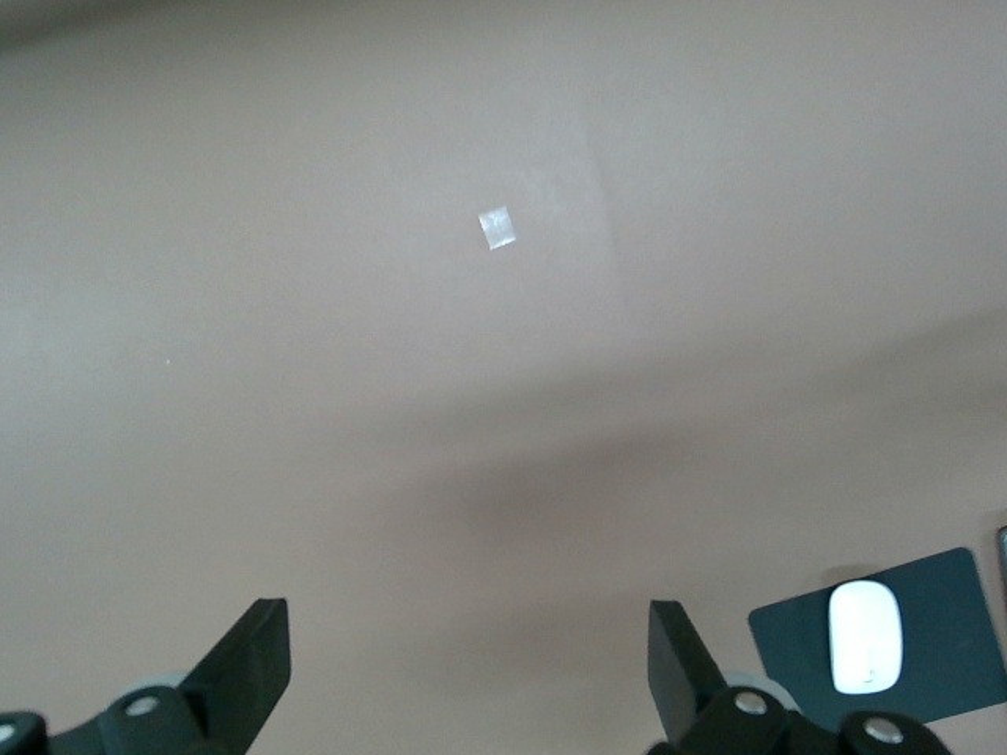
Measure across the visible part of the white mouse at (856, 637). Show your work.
True span ≈ 6.2 cm
Edges: (829, 637), (902, 637)
Apparent span = 902 - 829 = 73 px
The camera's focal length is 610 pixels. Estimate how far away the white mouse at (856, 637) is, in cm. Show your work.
Distance from the camera = focal length × true span / apparent span = 610 × 6.2 / 73 = 51.8 cm
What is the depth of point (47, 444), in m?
0.583
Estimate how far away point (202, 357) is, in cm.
55.7
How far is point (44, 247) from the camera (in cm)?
54.8
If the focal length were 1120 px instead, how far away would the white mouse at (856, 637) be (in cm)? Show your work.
Distance from the camera = focal length × true span / apparent span = 1120 × 6.2 / 73 = 95.1 cm
